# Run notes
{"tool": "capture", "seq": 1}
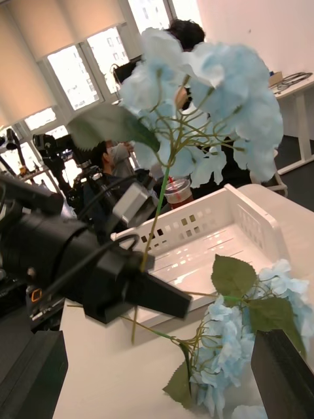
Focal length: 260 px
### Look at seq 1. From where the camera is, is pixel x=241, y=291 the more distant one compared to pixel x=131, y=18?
No.

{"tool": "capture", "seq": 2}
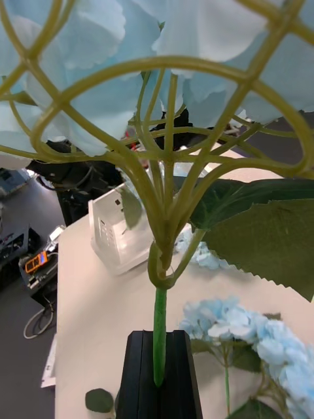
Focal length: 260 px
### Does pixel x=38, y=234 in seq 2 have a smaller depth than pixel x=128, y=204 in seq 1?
No.

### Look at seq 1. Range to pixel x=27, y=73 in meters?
3.771

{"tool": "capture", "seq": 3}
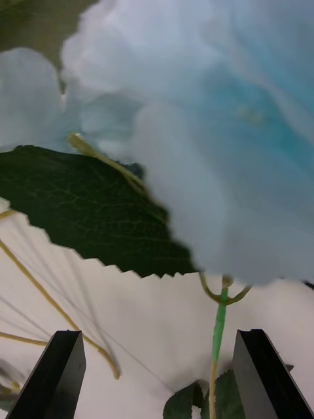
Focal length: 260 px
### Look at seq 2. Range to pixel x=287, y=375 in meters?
0.324

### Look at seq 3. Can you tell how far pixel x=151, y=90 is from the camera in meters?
0.121

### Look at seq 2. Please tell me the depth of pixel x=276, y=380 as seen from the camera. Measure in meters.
0.341

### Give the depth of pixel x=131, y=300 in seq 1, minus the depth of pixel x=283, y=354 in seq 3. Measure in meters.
0.085

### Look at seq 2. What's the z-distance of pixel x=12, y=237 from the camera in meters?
2.689

